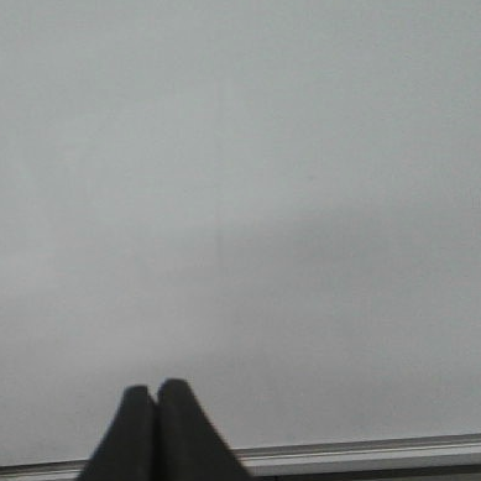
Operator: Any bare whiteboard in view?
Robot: Yes
